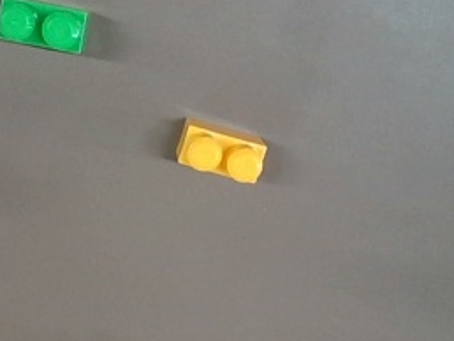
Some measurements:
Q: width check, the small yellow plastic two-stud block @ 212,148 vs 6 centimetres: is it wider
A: No.
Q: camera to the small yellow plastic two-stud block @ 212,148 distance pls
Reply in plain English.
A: 51.1 centimetres from the camera.
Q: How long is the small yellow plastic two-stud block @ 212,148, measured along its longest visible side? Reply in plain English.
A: around 6.5 centimetres
